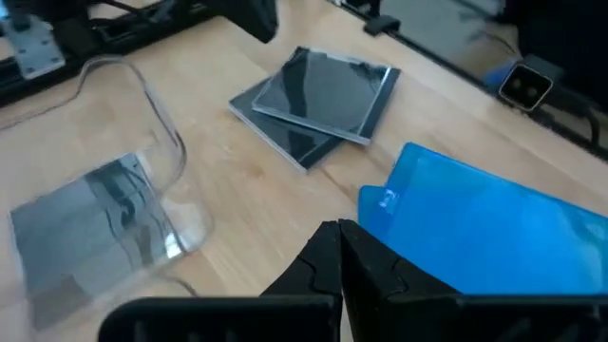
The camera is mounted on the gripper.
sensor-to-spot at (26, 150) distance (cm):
35
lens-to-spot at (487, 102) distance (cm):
36
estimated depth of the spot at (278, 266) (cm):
27
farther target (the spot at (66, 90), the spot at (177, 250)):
spot at (66, 90)
